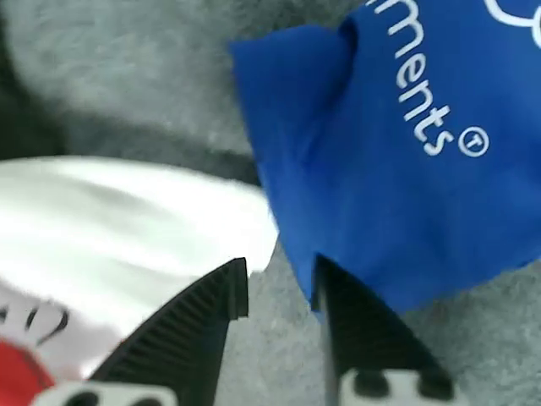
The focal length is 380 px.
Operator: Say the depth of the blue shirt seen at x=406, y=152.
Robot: From the lens, the blue shirt seen at x=406, y=152 is about 0.162 meters away.
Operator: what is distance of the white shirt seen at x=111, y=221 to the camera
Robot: The scene depth at the white shirt seen at x=111, y=221 is 0.153 meters.
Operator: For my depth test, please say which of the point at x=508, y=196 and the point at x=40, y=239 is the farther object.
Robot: Of the point at x=508, y=196 and the point at x=40, y=239, the more distant from the viewpoint is the point at x=508, y=196.
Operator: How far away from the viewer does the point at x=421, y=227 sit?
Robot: Judging by eye, the point at x=421, y=227 is 0.170 meters from the camera.
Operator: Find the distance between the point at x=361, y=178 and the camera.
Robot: The z-distance from the camera to the point at x=361, y=178 is 0.162 meters.
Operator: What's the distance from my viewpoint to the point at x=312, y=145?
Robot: In camera coordinates, the point at x=312, y=145 has a depth of 0.157 meters.
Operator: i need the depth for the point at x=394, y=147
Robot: From the viewpoint of this photo, the point at x=394, y=147 is 0.160 meters away.
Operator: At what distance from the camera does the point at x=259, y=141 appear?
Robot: In camera coordinates, the point at x=259, y=141 has a depth of 0.155 meters.
